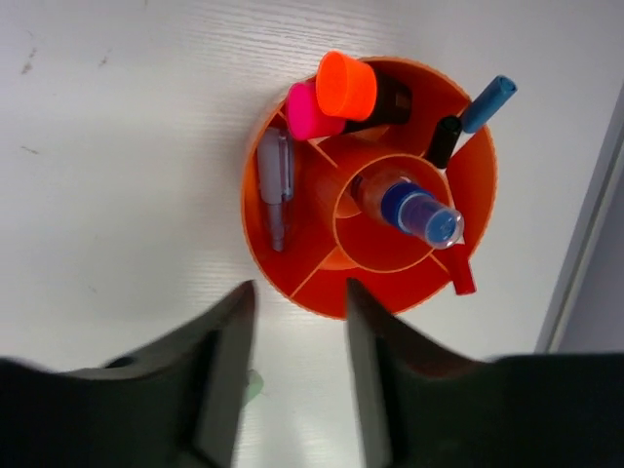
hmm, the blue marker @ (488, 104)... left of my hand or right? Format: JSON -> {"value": "right"}
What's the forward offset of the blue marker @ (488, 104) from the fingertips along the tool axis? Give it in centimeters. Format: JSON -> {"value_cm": 9.6}
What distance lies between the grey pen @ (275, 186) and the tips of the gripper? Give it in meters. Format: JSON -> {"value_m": 0.114}
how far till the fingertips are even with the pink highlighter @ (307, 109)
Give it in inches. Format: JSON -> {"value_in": 3.2}
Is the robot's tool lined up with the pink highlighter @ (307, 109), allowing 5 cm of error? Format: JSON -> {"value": true}
